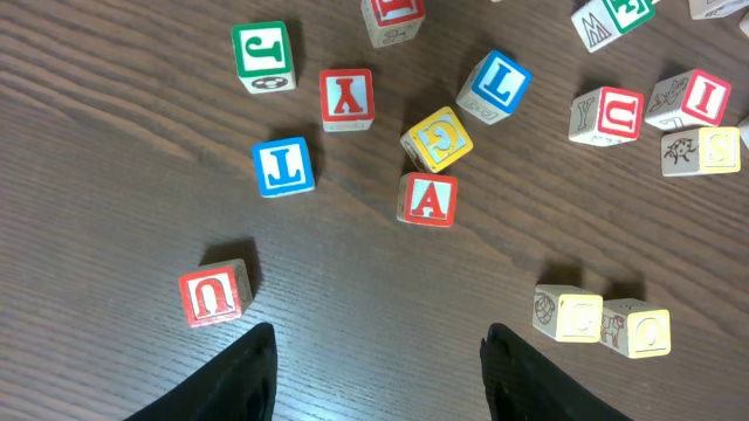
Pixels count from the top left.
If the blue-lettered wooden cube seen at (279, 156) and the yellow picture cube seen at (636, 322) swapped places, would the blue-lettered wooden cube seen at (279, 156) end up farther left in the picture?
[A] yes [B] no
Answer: B
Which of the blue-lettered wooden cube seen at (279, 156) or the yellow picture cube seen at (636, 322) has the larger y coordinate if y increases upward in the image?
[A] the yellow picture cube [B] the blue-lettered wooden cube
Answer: B
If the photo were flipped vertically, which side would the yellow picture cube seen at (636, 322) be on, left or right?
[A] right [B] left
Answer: A
